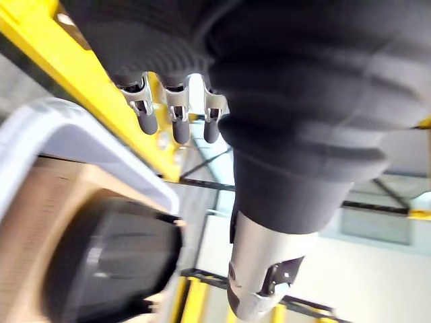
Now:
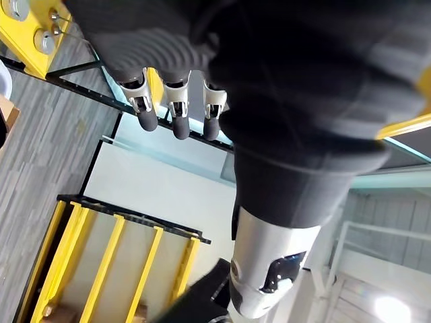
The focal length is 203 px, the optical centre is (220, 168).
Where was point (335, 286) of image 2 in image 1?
out of view
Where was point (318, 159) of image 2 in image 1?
on the gripper
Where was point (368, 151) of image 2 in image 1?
on the gripper
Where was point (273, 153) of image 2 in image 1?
on the gripper
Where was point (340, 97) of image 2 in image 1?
on the gripper
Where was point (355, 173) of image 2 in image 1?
on the gripper
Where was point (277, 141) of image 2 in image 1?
on the gripper
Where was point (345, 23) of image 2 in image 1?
on the gripper
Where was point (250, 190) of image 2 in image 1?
on the gripper
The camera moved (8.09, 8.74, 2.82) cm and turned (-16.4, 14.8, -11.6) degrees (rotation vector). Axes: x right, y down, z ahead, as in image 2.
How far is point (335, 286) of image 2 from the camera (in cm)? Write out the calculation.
Same point in image 1: out of view, so can't triangulate
Estimated depth ~ 206.0 cm
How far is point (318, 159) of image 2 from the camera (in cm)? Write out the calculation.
Same point in image 1: it moves with the camera, so can't triangulate
Estimated depth ~ 5.9 cm
